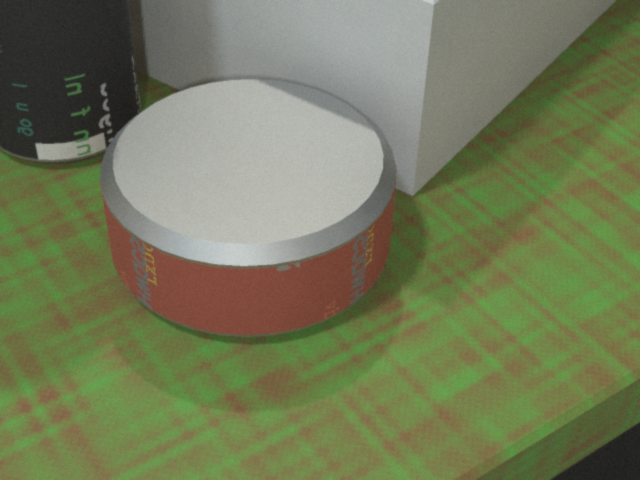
### What's the z-distance of the point at 145,193 from the camera in cm? Tell me briefly.
I'd say 27.4 cm.

### Please report the distance between the lens and the can near 249,207. Answer in cm. Tell me briefly.
Approximately 27.1 cm.

### Let me know whether the point at 85,424 is farther from the camera than 20 cm. Write 1 for yes and 0 for no.
1

### So how far away from us is the point at 72,6 in this picture in cm? Tell me briefly.
About 30.0 cm.

### At what distance from the camera does the point at 265,281 appear in cm? Tell me briefly.
Close to 26.4 cm.

### In terms of distance from the camera, by what margin does the point at 294,27 exceed the point at 574,412 in cm? Tell me briefly.
Roughly 5.3 cm.

